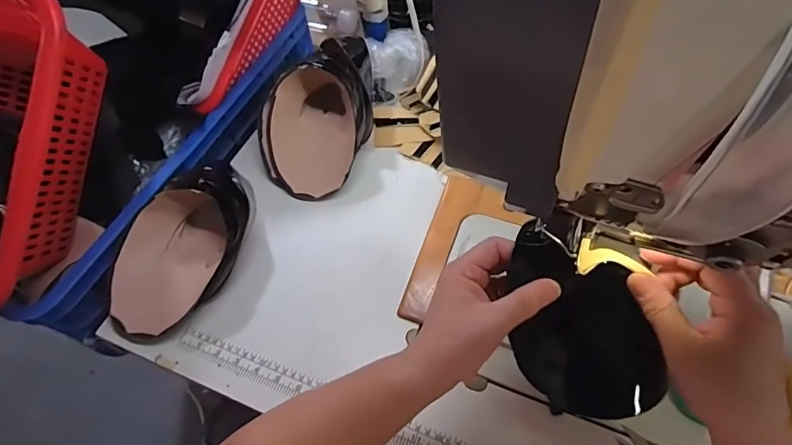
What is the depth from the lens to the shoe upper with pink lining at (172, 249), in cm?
54.4
